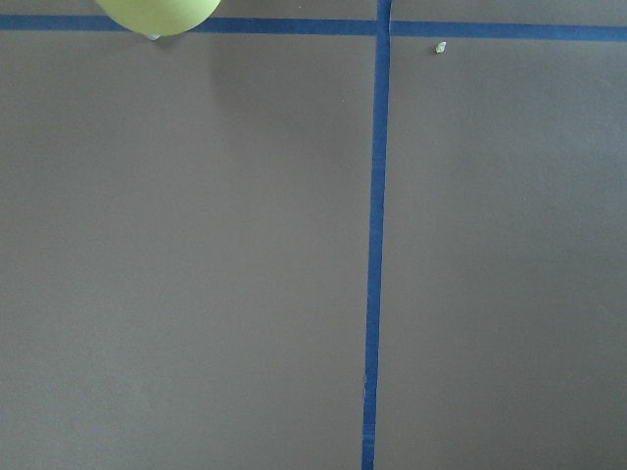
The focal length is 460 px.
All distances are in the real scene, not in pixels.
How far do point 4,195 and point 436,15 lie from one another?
0.32 meters

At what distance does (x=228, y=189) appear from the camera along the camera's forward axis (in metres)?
0.32

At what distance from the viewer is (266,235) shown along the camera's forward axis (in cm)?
32.6

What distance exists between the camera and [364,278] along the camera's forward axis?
332 mm

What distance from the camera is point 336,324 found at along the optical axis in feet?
1.11

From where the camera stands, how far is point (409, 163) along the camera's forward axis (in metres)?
0.32

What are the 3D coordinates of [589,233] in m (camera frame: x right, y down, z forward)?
(0.199, -0.003, 0.329)

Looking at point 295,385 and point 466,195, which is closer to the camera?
point 466,195

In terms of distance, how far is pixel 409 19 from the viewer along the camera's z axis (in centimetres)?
30.4

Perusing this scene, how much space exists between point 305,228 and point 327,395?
129 mm

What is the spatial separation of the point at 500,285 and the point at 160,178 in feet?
0.84

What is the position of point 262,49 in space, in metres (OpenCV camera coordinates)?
(-0.035, -0.127, 0.306)

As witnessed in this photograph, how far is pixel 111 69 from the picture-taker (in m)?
0.31

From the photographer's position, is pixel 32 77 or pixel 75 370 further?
pixel 75 370

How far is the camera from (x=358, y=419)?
34.9 cm

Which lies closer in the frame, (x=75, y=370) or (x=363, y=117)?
(x=363, y=117)

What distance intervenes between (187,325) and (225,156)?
12.7 centimetres

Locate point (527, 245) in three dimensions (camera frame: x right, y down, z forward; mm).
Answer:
(155, 5, 330)

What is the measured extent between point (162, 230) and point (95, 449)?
0.18 metres

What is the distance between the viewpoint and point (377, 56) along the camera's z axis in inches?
12.11

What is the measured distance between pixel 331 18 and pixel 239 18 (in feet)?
0.20
